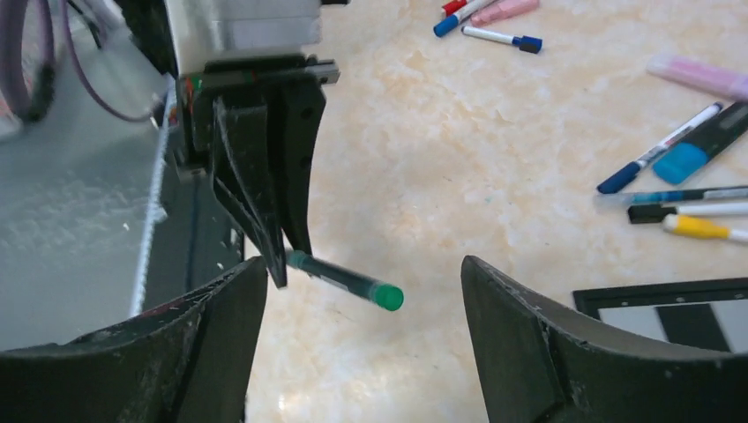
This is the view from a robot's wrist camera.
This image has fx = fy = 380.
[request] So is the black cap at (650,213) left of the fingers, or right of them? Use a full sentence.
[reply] The black cap at (650,213) lies to the gripper's right.
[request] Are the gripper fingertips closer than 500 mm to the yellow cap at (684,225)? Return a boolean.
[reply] true
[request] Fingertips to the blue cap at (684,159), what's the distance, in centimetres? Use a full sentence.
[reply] The blue cap at (684,159) is located 32.8 cm from the end effector's fingertips.
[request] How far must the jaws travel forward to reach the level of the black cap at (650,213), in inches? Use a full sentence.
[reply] The approach depth from the fingertips to the black cap at (650,213) is about 4.8 in.
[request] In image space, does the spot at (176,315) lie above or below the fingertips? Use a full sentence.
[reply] The spot at (176,315) appears below the fingertips in the picture.
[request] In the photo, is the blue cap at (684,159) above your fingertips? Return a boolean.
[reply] True.
